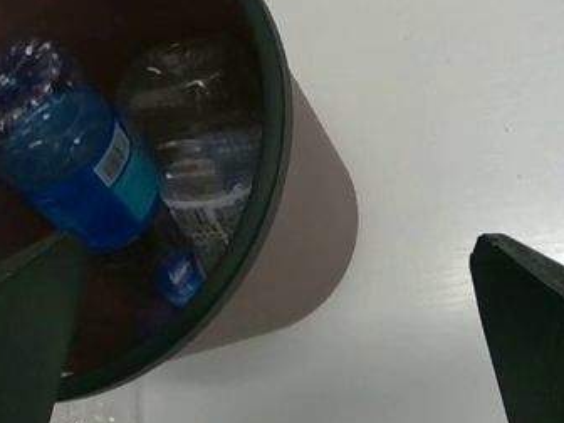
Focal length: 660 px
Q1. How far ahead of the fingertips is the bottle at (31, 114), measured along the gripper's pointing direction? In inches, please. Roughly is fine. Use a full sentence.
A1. The gripper's remaining advance to be level with the bottle at (31, 114) is 5 inches.

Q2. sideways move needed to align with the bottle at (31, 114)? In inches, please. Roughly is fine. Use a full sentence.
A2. The left/right gap between the gripper fingers and the bottle at (31, 114) measures 4 inches to the left.

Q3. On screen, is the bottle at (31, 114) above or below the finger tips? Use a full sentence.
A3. The bottle at (31, 114) appears above the finger tips in the image.

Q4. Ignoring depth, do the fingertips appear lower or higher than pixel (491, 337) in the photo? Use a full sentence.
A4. In the photo, the fingertips appear higher than pixel (491, 337).

